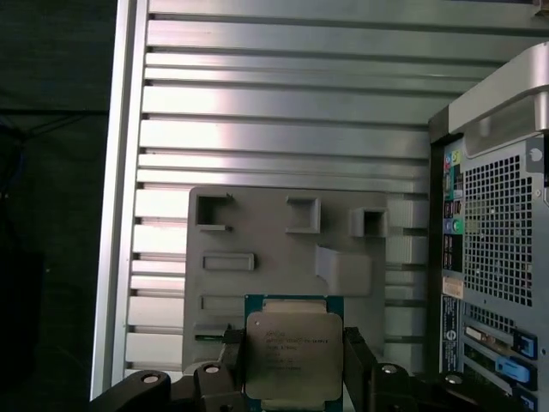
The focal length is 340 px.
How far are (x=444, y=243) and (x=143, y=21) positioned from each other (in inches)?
16.60

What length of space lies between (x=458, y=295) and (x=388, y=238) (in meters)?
0.090

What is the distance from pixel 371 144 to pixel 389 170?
0.035 metres

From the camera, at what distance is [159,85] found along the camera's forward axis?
39.3 cm

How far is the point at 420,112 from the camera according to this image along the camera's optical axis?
15.32 inches

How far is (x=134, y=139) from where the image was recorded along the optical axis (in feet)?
1.269

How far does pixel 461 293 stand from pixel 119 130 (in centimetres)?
39.9

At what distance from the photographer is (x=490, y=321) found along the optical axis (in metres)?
0.282

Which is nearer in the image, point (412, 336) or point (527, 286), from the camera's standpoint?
point (527, 286)

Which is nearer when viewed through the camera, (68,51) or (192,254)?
(192,254)

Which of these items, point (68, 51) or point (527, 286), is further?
point (68, 51)

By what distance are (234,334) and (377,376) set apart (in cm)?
6.4

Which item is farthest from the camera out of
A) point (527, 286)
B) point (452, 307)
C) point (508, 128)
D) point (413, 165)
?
point (413, 165)

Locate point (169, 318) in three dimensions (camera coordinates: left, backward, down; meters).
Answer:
(0.114, -0.375, 0.120)

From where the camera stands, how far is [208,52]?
394 millimetres

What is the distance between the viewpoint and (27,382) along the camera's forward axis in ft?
3.903

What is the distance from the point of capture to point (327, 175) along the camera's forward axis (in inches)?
15.18

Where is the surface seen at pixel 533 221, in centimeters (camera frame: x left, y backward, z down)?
(-18.2, -23.5, 0.8)

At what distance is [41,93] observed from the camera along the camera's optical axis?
4.160 feet

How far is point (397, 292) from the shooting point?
14.83 inches

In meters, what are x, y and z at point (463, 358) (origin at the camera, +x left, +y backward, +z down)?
(-0.195, -0.345, 0.152)

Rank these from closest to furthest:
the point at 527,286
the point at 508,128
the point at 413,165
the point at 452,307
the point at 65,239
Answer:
the point at 527,286
the point at 508,128
the point at 452,307
the point at 413,165
the point at 65,239

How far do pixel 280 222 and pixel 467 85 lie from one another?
0.270 m
